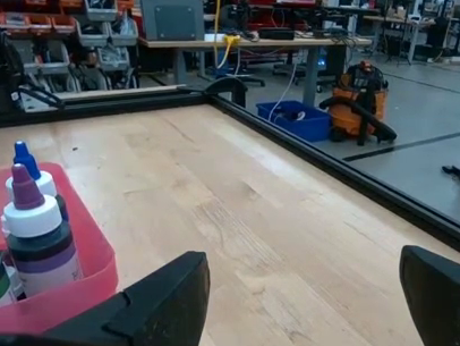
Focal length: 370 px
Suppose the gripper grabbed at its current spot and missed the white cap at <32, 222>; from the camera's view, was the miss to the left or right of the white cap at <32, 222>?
Right.
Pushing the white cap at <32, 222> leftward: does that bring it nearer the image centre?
No.
